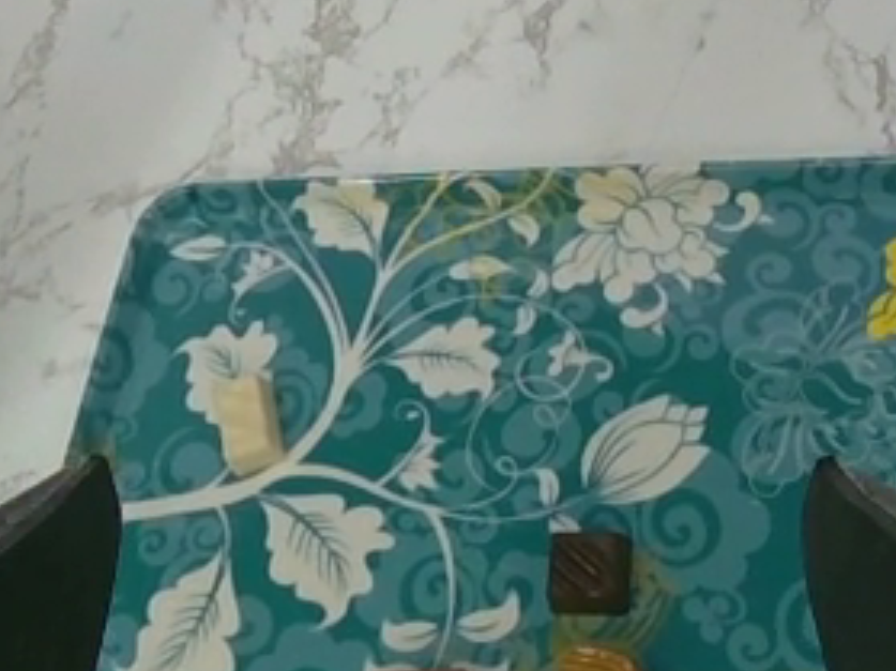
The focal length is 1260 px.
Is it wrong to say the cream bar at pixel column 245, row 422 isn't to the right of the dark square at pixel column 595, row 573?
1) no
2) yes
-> 1)
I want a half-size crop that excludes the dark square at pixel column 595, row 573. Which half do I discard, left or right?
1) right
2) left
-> 1)
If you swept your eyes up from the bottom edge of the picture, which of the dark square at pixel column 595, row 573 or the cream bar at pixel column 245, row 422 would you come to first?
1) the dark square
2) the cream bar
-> 1)
